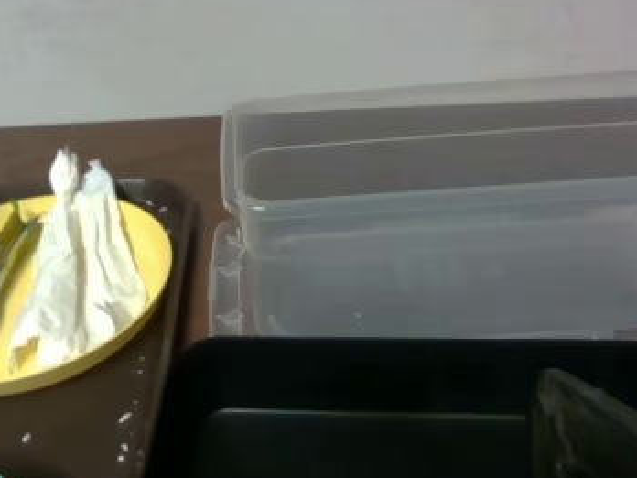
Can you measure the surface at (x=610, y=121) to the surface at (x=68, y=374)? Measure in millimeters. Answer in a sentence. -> distance from the surface at (x=610, y=121) to the surface at (x=68, y=374) is roughly 363 millimeters
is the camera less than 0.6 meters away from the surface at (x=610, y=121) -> Yes
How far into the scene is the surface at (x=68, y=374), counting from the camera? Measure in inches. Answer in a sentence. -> The surface at (x=68, y=374) has a depth from the camera of 11.8 inches.
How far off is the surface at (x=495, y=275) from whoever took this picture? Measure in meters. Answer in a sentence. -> In camera coordinates, the surface at (x=495, y=275) has a depth of 0.333 meters.
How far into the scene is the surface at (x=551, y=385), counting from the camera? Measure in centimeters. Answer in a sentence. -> The camera is separated from the surface at (x=551, y=385) by 9.8 centimeters.
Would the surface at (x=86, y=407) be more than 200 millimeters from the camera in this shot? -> Yes
